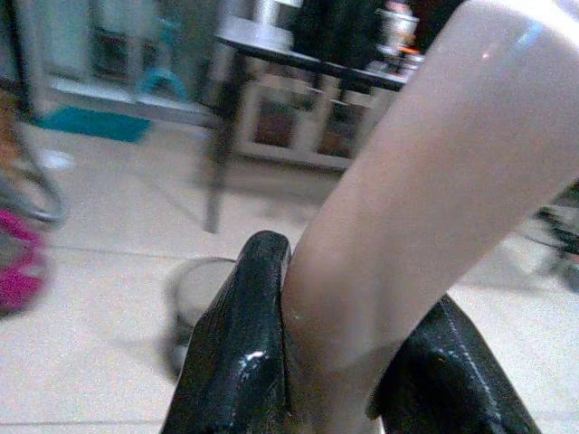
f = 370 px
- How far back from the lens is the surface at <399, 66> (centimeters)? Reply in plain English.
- 109.1 centimetres or so.
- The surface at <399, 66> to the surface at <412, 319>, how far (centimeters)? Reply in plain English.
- Around 116.8 centimetres.
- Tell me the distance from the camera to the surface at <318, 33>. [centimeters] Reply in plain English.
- Roughly 96.1 centimetres.
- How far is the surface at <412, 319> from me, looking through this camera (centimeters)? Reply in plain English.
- Roughly 5.8 centimetres.
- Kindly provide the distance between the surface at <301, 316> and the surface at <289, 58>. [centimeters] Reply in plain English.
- It comes to 100.3 centimetres.
